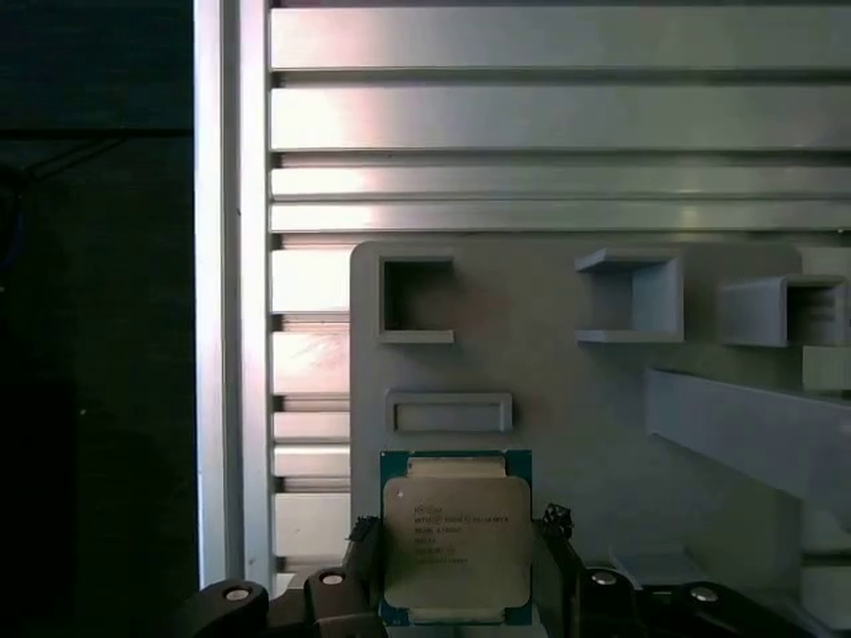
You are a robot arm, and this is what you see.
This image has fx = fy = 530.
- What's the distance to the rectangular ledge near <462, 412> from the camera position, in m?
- 0.240 m
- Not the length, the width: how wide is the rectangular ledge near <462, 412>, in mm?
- 17 mm
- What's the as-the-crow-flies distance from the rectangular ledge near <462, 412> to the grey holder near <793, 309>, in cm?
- 15.7 cm
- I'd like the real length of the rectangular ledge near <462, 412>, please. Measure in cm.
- 5.6 cm
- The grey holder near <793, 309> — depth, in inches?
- 9.3 in
